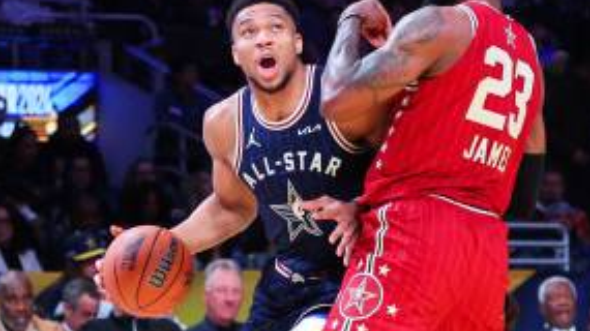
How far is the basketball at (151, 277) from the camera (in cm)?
583.6
